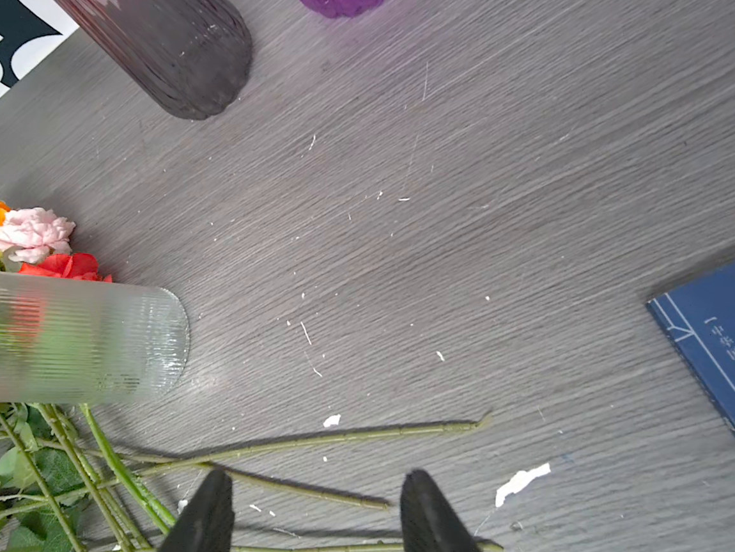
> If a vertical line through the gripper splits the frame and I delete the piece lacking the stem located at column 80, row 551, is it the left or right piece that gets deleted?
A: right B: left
A: right
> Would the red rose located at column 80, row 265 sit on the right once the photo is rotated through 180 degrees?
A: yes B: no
A: yes
